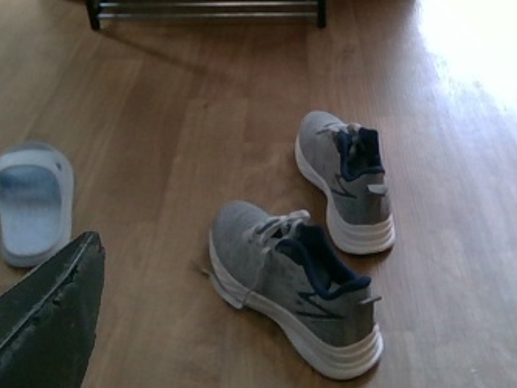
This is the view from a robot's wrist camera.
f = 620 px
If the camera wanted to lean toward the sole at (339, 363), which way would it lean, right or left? right
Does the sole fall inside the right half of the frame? yes
